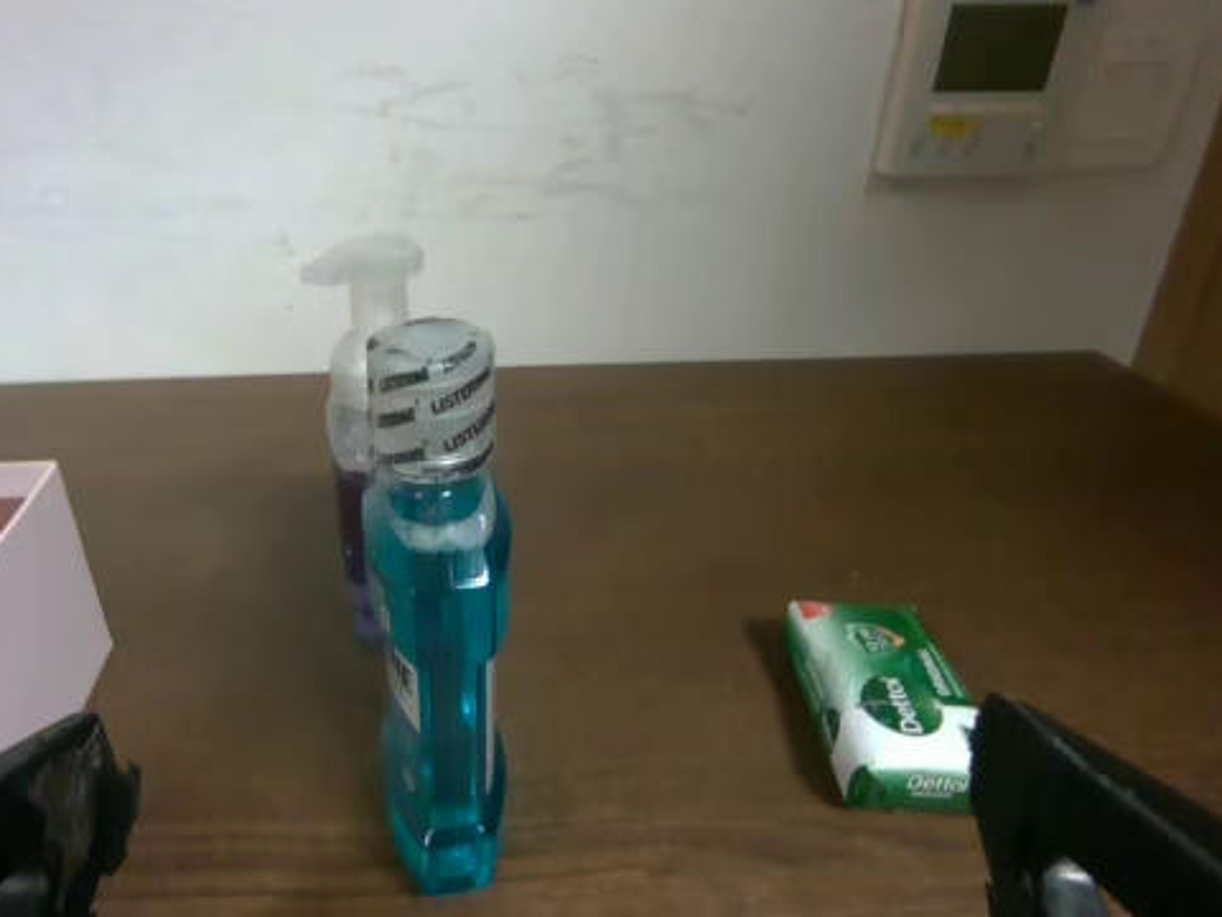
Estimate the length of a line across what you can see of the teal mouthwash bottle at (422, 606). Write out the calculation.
Physical span ≈ 3.4 cm
Edge pixels: (375, 606), (507, 606)
Span in pixels = 507 − 375 = 132 px
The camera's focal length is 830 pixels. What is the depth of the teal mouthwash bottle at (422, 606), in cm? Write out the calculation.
Depth = focal length × physical span ÷ span in pixels = 830 × 3.4 ÷ 132 = 21.4 cm
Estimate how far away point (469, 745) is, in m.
0.235
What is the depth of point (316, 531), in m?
0.441
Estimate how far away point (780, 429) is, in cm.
55.1
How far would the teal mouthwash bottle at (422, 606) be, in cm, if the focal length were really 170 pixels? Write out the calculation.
Depth = focal length × physical span ÷ span in pixels = 170 × 3.4 ÷ 132 = 4.4 cm
